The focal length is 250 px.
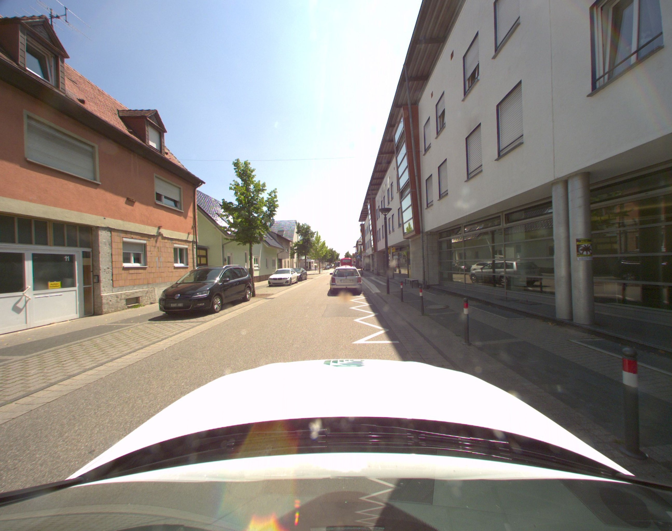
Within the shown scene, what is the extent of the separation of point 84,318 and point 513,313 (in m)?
13.6

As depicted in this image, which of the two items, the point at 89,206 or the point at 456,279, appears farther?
the point at 456,279

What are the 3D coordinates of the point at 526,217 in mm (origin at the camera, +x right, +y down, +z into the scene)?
(6176, -1531, 8354)

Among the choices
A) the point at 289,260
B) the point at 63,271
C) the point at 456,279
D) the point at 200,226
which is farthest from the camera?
the point at 289,260

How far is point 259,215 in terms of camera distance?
14.2 m

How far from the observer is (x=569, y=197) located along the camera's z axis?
492 centimetres

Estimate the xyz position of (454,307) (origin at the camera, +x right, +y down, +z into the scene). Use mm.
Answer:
(3593, 1356, 7951)

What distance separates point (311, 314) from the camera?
781cm

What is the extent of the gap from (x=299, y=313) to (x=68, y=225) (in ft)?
27.8

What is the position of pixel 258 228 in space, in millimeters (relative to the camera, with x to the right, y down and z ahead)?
(-4755, -2025, 14495)

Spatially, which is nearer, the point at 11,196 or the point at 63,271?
the point at 11,196

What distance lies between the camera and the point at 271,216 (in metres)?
14.6

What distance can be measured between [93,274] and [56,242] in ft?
5.01

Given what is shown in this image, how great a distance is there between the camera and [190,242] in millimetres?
15051

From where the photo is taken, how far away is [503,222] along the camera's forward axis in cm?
833

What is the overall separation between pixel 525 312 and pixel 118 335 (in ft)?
33.2

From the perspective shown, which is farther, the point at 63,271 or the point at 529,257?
the point at 63,271

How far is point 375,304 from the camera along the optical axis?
967 centimetres

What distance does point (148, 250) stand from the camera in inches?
462

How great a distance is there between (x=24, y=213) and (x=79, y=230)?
1.76 m

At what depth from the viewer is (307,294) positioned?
13.4m

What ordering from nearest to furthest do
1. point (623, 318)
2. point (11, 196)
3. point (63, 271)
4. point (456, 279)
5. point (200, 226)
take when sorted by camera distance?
point (623, 318)
point (11, 196)
point (63, 271)
point (456, 279)
point (200, 226)

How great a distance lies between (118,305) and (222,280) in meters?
4.49
